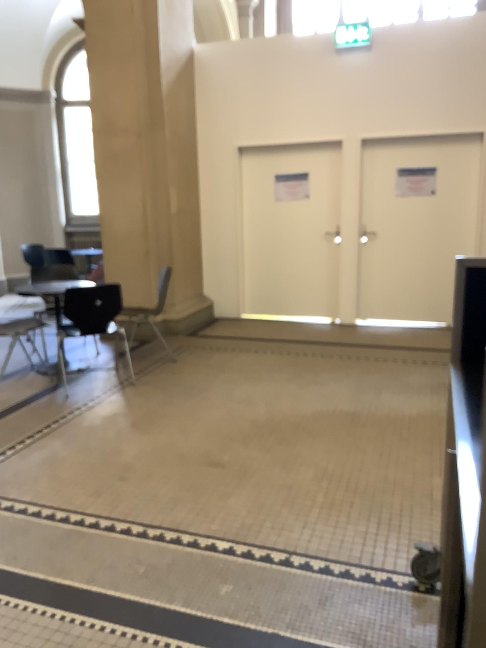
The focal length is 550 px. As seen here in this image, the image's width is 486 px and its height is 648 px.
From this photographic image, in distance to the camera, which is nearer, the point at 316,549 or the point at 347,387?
the point at 316,549

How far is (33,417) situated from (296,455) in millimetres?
1808

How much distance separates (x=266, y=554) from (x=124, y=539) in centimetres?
61

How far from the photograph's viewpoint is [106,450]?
10.3ft

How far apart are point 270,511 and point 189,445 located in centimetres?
84

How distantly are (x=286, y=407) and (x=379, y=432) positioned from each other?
2.34ft

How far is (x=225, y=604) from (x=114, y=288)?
9.14 feet

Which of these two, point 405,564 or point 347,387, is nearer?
point 405,564

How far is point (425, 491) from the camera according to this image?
2.62 meters

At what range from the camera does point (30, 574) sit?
2.12 metres

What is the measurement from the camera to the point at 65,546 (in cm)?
227

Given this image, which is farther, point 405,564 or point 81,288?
point 81,288

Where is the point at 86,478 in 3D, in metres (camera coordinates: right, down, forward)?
(-0.81, 0.80, 2.82)

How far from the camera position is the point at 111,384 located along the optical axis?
431 cm

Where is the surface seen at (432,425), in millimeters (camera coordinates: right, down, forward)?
(1162, 635, 3379)

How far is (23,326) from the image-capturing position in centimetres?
420

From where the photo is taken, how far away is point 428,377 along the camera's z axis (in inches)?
167

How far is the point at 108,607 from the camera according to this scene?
1.93 m

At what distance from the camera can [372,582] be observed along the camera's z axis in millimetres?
2016

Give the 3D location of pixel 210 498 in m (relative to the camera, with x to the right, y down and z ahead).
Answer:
(-0.16, 0.84, 2.60)

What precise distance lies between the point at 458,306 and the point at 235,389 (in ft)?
8.36
